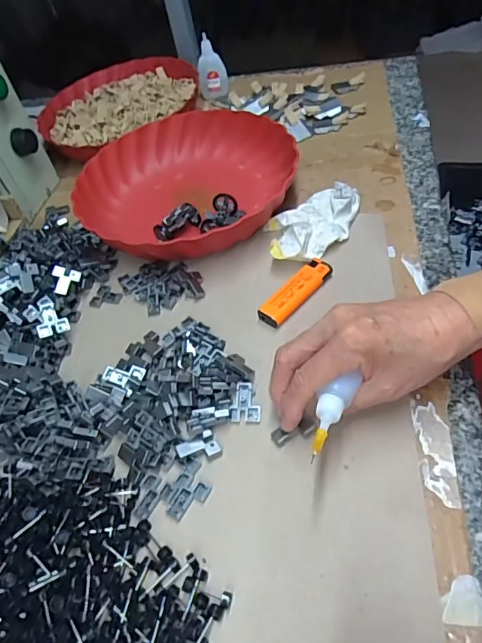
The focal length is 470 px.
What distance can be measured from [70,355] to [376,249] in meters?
0.309

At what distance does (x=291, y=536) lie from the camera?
0.299 m

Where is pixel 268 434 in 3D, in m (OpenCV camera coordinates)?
(0.020, 0.084, 0.349)

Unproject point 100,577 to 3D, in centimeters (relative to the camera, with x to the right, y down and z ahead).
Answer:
(-8.6, 15.7, 29.0)

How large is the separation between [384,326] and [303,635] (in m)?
0.184

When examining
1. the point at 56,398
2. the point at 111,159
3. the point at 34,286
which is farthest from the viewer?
the point at 111,159

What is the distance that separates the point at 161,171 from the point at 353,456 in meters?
0.429

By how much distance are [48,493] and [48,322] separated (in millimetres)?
168

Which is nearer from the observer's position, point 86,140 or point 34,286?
point 34,286

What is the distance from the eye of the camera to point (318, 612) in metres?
0.267

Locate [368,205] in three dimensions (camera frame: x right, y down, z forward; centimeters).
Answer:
(13.7, -12.4, 50.7)

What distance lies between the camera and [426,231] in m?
0.478

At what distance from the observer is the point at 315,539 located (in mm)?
295

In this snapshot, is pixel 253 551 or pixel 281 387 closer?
pixel 253 551

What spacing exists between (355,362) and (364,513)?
0.096 metres

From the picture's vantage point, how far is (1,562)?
291 millimetres

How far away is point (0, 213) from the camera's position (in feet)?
1.832

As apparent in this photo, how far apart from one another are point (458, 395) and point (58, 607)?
0.989 feet

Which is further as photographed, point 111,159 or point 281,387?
point 111,159

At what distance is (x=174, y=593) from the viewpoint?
284 millimetres

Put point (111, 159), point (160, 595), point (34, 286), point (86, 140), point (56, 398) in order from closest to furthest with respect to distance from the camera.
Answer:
1. point (160, 595)
2. point (56, 398)
3. point (34, 286)
4. point (111, 159)
5. point (86, 140)

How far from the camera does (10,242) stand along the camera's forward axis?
0.538 m

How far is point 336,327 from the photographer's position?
0.308 metres
